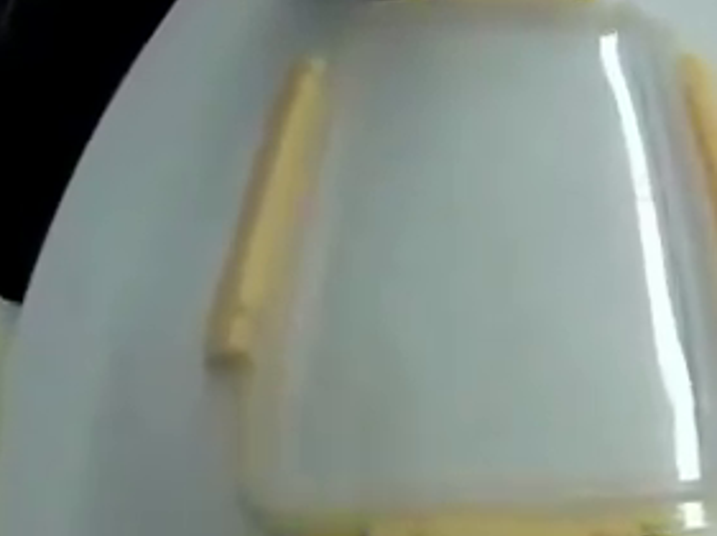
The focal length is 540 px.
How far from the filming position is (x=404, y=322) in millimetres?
146

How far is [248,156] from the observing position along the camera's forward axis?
7.71 inches

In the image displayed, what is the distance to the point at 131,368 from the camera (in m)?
0.163

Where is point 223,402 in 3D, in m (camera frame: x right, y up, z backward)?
(-0.040, -0.037, -0.150)

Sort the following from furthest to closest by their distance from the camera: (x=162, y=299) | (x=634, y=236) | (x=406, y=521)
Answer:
(x=162, y=299) > (x=634, y=236) > (x=406, y=521)

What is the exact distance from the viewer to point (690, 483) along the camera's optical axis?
0.106 m

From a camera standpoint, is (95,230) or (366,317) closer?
(366,317)

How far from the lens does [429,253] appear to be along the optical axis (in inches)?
6.11

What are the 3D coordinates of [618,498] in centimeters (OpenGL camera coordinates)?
(6.0, -5.6, -11.0)

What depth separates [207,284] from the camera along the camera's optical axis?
6.75 inches

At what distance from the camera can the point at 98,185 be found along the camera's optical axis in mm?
213

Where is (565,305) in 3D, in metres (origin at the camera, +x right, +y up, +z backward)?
(0.056, -0.010, -0.138)

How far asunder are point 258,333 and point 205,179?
0.076 metres

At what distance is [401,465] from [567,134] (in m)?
0.118

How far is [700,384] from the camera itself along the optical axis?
117 millimetres

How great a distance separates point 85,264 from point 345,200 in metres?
0.108

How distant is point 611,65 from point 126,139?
20.6cm

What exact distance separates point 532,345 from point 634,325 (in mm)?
29

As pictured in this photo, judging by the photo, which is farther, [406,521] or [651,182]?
[651,182]

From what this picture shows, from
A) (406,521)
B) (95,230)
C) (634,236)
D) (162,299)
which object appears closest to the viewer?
(406,521)

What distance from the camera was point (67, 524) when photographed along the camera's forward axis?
0.143 meters

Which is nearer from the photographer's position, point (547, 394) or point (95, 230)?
point (547, 394)

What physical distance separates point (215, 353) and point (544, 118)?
5.15 inches
